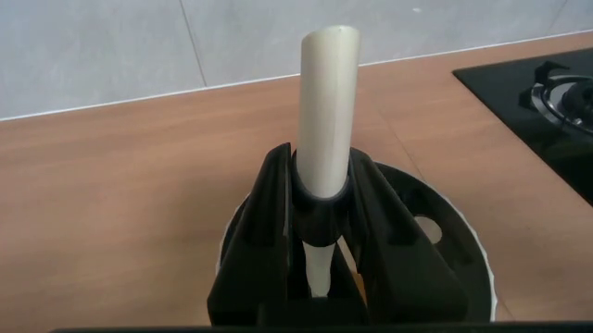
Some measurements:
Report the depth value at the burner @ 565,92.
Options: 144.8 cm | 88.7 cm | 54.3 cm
54.3 cm
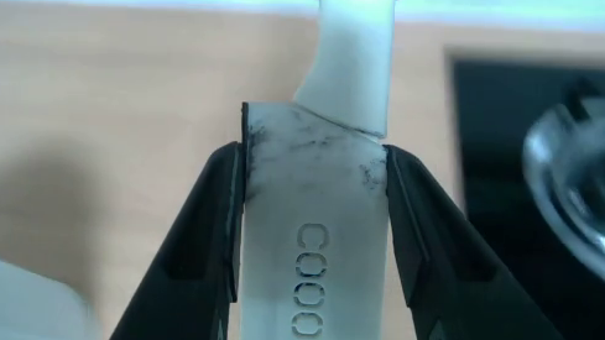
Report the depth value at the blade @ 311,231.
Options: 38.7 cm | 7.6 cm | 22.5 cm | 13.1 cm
13.1 cm
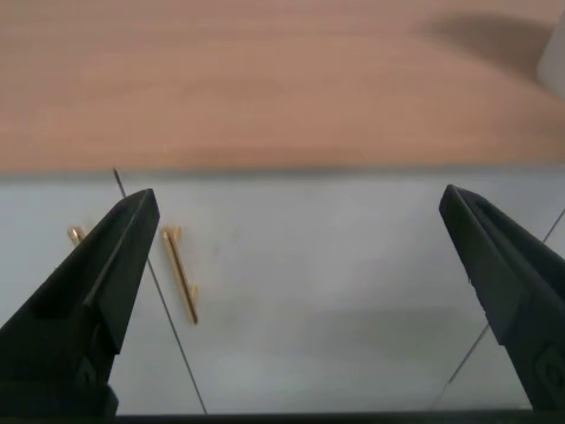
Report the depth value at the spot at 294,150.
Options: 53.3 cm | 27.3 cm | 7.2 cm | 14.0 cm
27.3 cm
